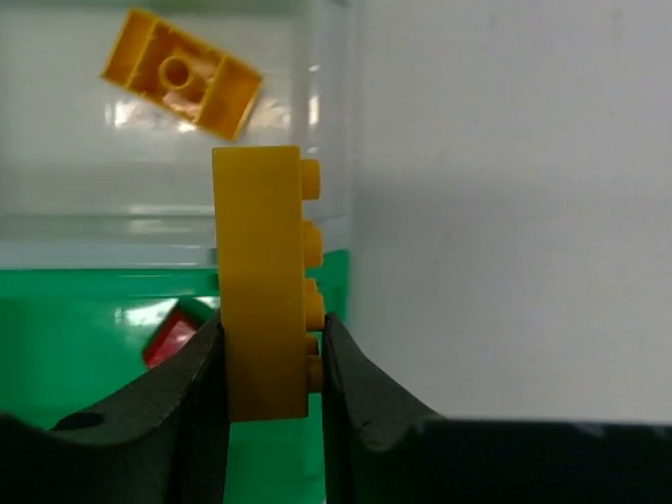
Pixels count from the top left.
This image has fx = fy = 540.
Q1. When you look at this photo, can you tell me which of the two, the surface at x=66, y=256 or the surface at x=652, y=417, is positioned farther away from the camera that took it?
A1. surface at x=652, y=417

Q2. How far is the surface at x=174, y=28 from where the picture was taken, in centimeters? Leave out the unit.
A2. 21.0

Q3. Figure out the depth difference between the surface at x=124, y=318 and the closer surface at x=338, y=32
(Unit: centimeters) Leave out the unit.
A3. 4.2

